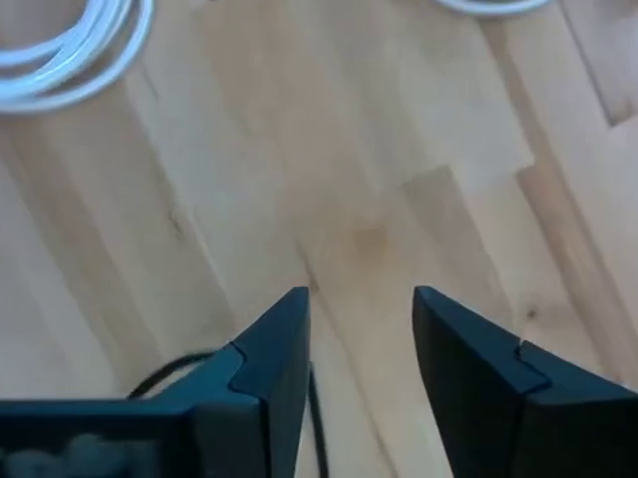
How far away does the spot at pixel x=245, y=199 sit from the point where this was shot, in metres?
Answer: 0.224 m
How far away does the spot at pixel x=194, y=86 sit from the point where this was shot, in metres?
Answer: 0.219 m
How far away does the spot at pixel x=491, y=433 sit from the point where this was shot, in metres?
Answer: 0.071 m
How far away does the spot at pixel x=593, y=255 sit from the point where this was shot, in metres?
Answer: 0.229 m
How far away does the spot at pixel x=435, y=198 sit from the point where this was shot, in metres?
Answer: 0.225 m
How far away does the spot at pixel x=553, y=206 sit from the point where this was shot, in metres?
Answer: 0.227 m
